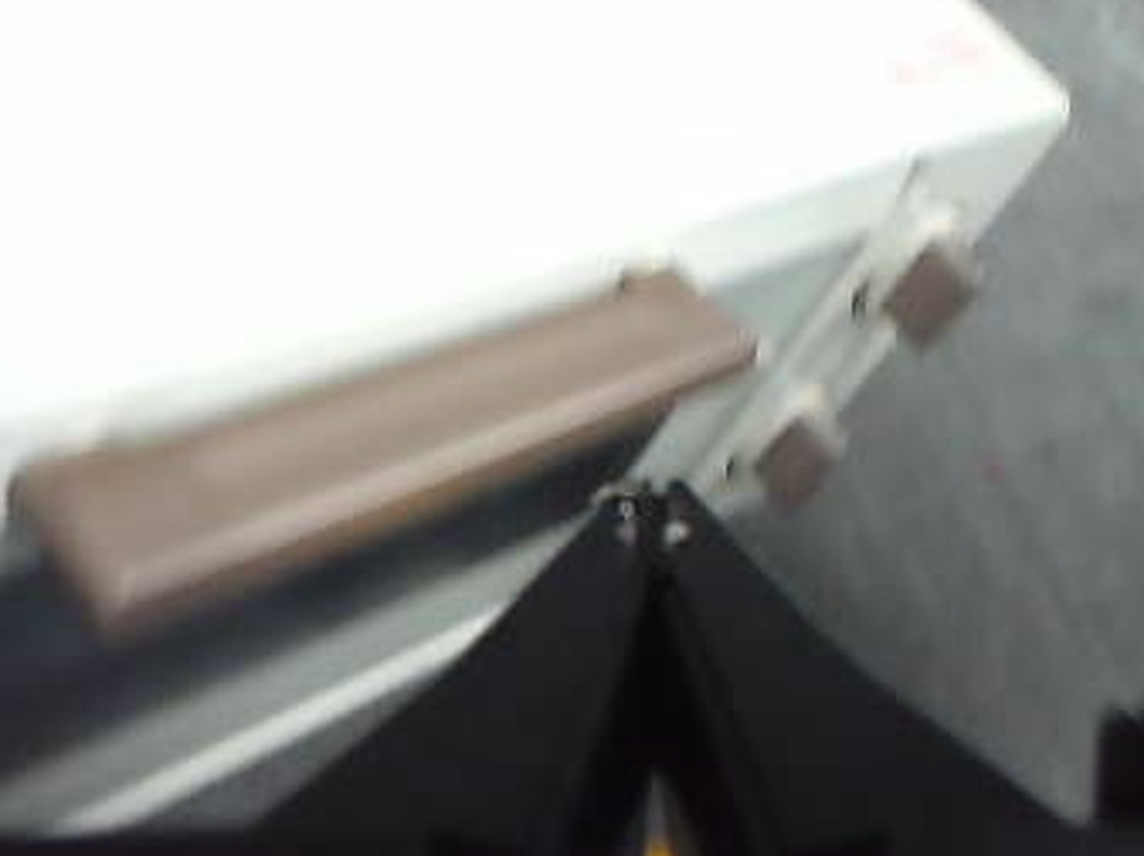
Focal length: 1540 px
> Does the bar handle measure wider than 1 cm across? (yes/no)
Yes
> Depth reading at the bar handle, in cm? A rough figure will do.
25
